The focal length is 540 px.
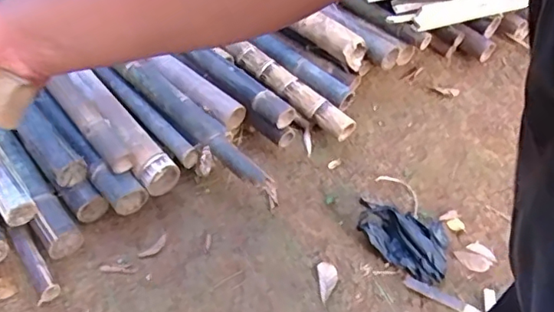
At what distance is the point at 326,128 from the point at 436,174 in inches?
13.54

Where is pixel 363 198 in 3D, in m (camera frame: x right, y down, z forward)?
(0.240, 0.116, 1.519)

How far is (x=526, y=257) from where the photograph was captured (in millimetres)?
363

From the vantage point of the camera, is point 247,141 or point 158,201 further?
point 247,141

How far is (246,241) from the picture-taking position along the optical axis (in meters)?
1.367

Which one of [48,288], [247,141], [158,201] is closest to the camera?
[48,288]

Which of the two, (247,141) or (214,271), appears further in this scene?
(247,141)

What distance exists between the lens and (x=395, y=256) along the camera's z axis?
1376 mm

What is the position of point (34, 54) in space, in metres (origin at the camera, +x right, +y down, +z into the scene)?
(-0.177, -0.074, 0.381)

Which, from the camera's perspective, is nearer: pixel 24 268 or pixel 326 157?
pixel 24 268

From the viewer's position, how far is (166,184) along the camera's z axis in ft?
4.630

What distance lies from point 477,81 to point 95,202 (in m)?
1.284

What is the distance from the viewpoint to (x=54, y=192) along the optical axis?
4.604 ft

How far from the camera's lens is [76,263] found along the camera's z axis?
52.43 inches

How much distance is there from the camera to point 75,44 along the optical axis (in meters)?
0.378

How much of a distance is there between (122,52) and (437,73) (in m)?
1.636

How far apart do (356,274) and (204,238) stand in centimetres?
38.9

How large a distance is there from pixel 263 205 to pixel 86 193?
465 mm

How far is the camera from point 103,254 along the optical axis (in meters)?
1.358

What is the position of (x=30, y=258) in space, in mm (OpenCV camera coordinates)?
(-605, 252, 1301)

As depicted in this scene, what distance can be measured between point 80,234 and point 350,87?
35.16 inches

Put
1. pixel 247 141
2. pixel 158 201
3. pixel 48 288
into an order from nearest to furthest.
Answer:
1. pixel 48 288
2. pixel 158 201
3. pixel 247 141

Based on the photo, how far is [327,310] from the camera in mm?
1269
